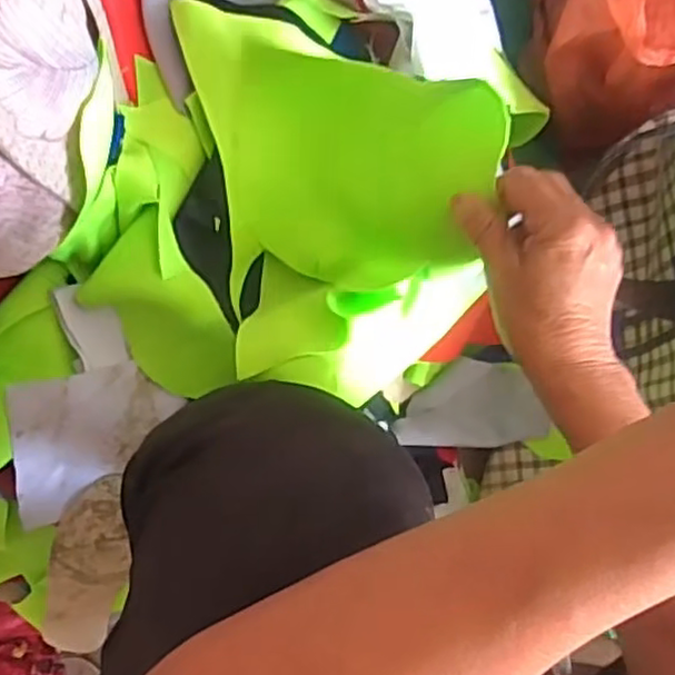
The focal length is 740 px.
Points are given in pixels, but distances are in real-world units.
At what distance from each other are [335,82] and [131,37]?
5.55 inches

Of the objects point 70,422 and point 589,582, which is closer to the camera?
point 589,582

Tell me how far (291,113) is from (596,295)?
0.226m

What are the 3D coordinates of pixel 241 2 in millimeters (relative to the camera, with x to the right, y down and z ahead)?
(-68, -227, 551)

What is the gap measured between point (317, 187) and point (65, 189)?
0.159 metres

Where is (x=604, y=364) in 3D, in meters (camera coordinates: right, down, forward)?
(0.139, 0.017, 0.397)

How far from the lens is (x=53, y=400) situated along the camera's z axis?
0.494 meters

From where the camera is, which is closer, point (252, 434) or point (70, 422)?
point (252, 434)

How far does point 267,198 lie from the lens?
1.688ft

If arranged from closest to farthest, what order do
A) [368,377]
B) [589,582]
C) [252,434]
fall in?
[589,582], [252,434], [368,377]

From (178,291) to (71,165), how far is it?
0.103 m

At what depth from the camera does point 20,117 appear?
0.414 m

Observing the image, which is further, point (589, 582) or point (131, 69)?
point (131, 69)

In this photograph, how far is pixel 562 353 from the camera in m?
0.387

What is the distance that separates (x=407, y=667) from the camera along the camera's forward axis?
17.5 centimetres

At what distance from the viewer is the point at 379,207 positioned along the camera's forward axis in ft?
1.620

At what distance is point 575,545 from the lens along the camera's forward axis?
0.170m

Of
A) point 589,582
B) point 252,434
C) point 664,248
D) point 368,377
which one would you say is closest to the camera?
point 589,582

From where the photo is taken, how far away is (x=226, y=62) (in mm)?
507

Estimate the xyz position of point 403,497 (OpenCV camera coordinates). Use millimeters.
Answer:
(22, 56, 251)

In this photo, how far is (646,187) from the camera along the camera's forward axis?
0.636 meters

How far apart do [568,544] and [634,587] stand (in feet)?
0.057

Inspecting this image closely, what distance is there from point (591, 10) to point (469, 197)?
0.781 ft
